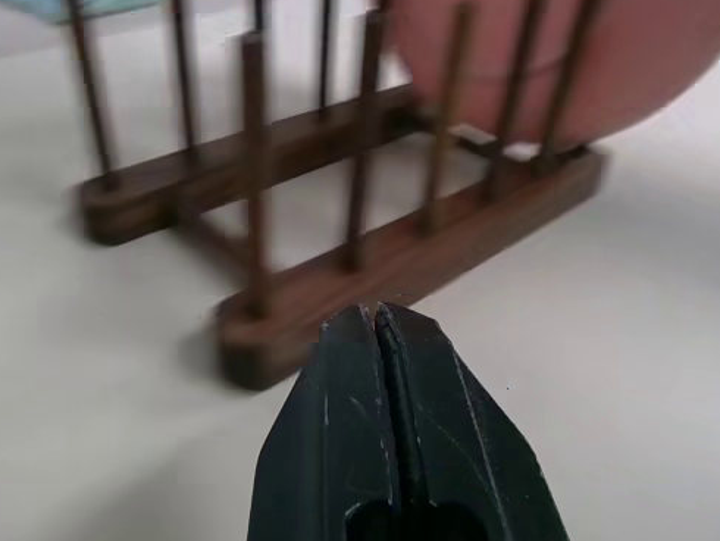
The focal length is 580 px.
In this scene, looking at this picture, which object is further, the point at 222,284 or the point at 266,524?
the point at 222,284

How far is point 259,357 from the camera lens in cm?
15.9

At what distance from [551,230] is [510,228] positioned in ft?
0.099

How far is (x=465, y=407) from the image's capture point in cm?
7.1

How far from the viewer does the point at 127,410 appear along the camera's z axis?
155 millimetres

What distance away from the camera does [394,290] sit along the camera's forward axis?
0.192 metres

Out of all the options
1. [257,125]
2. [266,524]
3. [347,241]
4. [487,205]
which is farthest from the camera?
[487,205]

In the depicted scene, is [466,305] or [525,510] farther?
[466,305]

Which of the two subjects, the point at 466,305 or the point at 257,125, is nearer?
the point at 257,125

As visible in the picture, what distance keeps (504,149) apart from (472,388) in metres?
0.167

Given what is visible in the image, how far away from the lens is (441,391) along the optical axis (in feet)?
0.237

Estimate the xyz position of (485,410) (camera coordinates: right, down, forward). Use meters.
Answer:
(0.015, 0.017, 0.072)

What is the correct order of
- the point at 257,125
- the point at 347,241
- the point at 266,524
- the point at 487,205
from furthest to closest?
the point at 487,205, the point at 347,241, the point at 257,125, the point at 266,524

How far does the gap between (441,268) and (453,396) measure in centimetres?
13.8

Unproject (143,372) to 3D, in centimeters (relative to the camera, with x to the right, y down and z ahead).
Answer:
(-6.4, 3.0, 16.6)

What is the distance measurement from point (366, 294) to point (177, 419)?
0.067 metres

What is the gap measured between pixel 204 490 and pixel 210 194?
13.1 centimetres

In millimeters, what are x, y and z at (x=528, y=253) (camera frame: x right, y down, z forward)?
(67, -7, 239)

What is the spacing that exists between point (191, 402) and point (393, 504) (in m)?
0.114

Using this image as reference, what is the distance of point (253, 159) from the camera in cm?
13.5

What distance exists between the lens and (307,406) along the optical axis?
7.1 cm

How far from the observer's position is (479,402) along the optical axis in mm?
73

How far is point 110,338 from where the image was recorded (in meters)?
0.176
